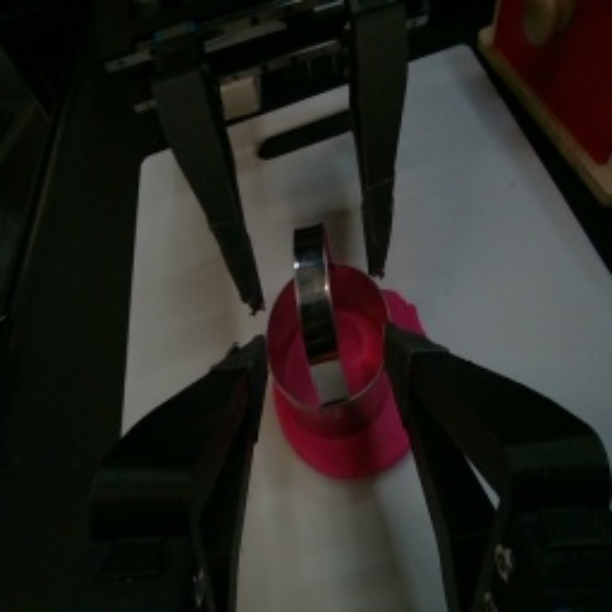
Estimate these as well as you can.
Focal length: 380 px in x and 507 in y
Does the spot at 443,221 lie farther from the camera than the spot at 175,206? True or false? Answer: False
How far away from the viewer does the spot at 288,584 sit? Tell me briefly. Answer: Somewhere near 17.5 centimetres.
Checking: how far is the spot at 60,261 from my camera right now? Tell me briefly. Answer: It's 29.2 centimetres away.
